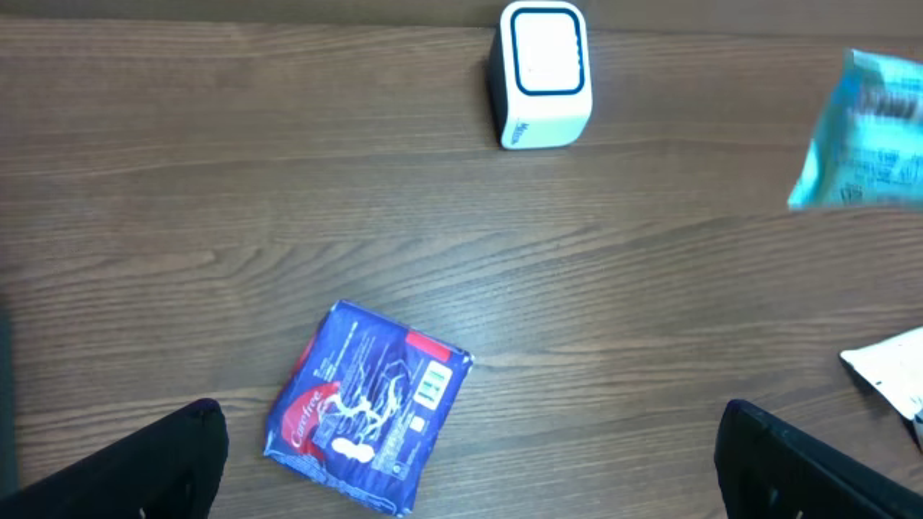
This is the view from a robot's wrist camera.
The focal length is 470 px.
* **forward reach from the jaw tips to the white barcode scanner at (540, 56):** 419 mm.
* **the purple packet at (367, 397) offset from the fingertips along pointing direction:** 194 mm.
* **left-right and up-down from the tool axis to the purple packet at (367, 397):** Left by 71 mm, then down by 169 mm.
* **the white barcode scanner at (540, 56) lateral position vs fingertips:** Right by 73 mm.
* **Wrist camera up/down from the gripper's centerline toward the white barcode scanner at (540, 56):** Up.
